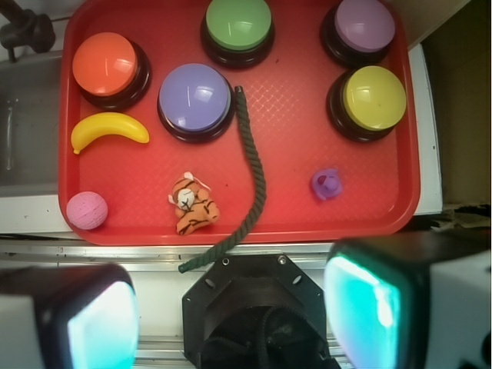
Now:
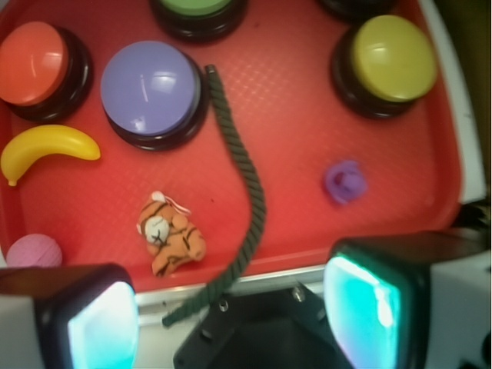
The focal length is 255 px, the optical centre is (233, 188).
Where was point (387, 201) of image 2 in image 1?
[358, 204]
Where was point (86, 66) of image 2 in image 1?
[148, 74]
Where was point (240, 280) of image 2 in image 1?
[240, 245]
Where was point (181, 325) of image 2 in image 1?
[191, 273]
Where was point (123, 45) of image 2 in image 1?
[175, 61]
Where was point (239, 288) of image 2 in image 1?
[238, 251]
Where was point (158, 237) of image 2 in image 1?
[186, 203]
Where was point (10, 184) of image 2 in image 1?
[74, 152]
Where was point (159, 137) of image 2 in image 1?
[195, 133]
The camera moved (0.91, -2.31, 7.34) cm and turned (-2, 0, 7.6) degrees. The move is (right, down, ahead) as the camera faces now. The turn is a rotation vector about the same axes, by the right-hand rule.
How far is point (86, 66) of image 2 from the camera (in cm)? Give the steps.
Same point in image 1: (148, 74)
Lens distortion: too large to triangulate
Depth by eye ≈ 20.6 cm
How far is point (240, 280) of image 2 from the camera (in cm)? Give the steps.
Same point in image 1: (240, 245)
Lens distortion: small
Without the rotation = (240, 245) rotated by (2, 0, -7.6) degrees = (247, 234)
Disparity in y = 234 - 280 = -46 px
Pixels from centre = 234 - 188 = 46 px
Depth = (focal length · move down - pixels from centre · move ahead) / disparity = (255 · (-2.31) - 46 · 7.34) / (-46) = (-589.05 - 337.64) / (-46) = -926.69 / (-46) = 20.1 cm
